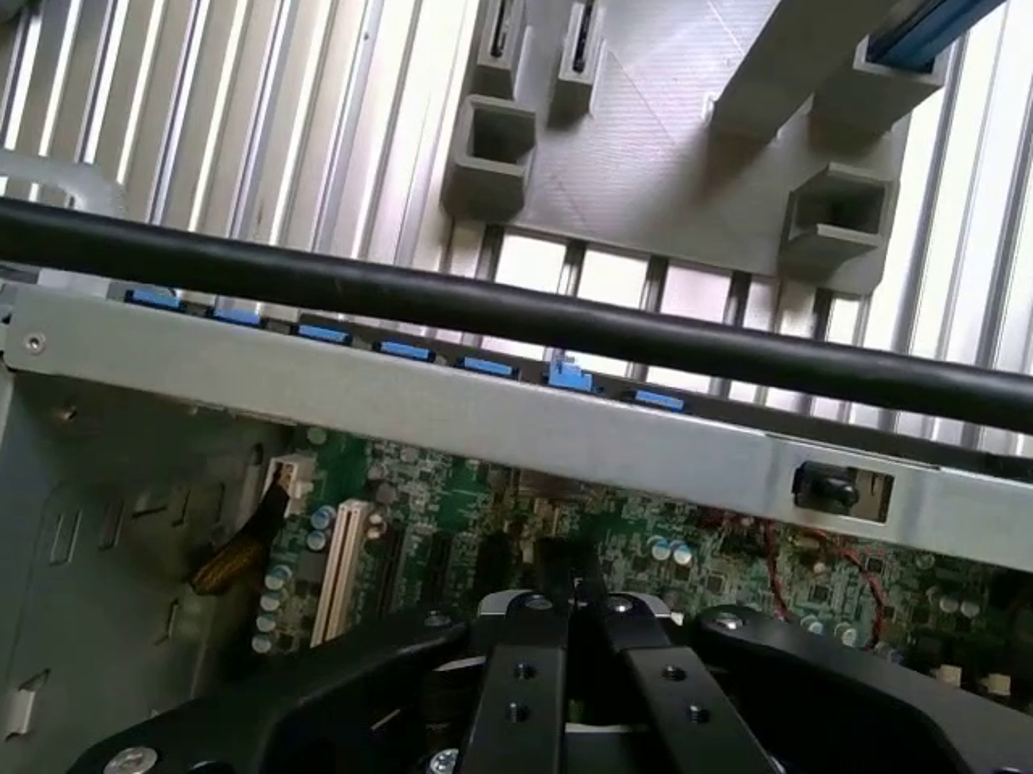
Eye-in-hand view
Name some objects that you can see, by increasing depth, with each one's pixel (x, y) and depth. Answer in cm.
blue plastic clip: [139, 295]; 14.9 cm
blue plastic clip: [565, 374]; 15.7 cm
green circuit board: [935, 610]; 27.2 cm

